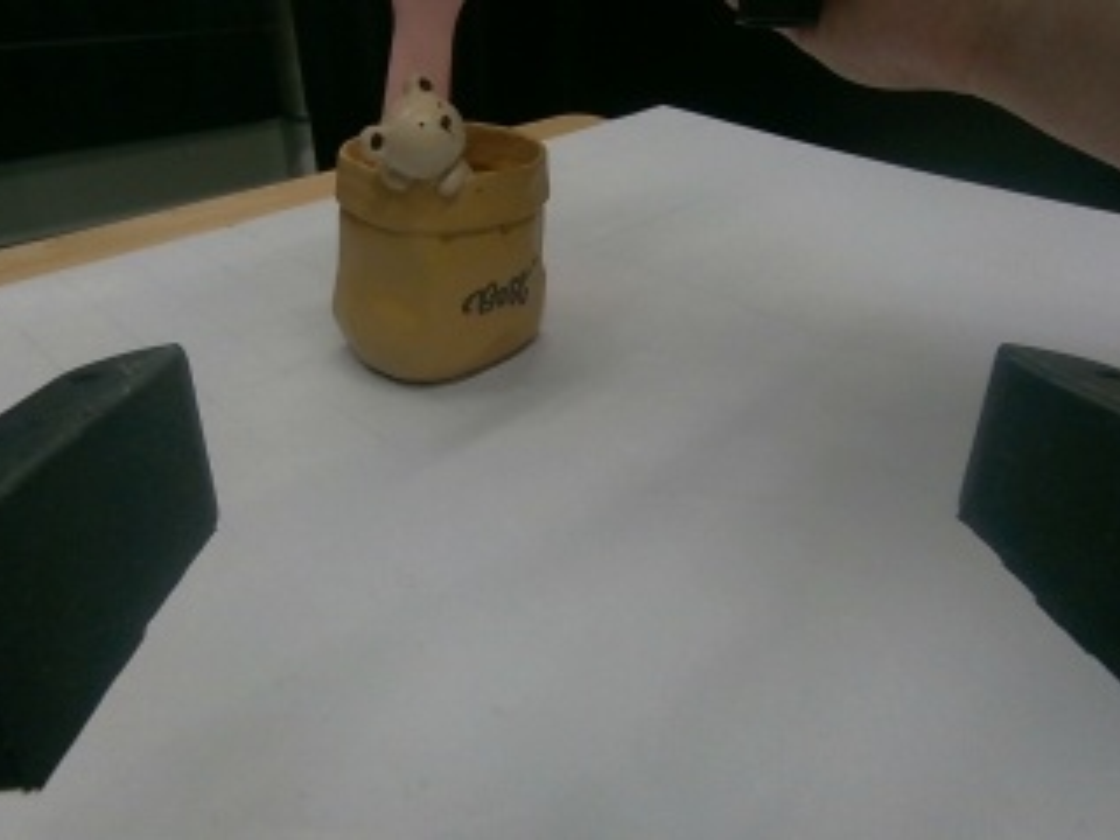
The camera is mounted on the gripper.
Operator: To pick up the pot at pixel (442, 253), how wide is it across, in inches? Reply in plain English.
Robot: The physical width of the pot at pixel (442, 253) comes out to 2.9 in.
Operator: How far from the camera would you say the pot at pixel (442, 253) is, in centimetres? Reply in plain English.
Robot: Looking through the camera, the pot at pixel (442, 253) is about 26.2 cm away.
